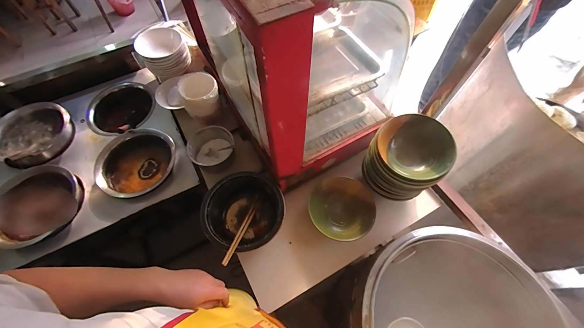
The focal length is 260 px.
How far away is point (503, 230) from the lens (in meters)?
0.98

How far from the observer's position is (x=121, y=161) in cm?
96.6

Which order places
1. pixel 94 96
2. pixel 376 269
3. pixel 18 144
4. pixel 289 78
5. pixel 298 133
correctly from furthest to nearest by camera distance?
pixel 94 96, pixel 18 144, pixel 376 269, pixel 298 133, pixel 289 78

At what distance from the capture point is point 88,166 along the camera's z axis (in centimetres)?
96.2

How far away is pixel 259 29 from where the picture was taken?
32.5 cm

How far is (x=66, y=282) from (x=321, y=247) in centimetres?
57.5

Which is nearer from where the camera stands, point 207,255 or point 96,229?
point 96,229

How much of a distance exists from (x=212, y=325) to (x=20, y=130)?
1.24 metres

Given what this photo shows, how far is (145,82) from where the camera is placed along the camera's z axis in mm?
1211

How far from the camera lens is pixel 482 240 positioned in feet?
2.34

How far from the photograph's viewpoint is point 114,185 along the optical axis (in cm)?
90.8

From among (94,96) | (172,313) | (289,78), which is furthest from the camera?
(94,96)

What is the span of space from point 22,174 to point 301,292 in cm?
105.1

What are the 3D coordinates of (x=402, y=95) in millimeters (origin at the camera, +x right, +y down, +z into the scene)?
(907, -560, 2089)

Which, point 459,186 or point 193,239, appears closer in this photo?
point 459,186

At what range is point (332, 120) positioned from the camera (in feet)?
2.71

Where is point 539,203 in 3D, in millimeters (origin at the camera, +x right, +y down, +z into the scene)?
(818, 132, 843)

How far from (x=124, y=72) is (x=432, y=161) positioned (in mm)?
1301

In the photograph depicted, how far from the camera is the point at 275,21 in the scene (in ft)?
1.05

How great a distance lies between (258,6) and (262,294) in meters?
0.69

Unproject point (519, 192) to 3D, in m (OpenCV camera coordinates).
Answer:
(0.799, 0.099, 0.899)

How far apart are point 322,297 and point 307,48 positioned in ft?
4.17

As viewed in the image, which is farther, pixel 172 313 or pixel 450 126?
pixel 450 126
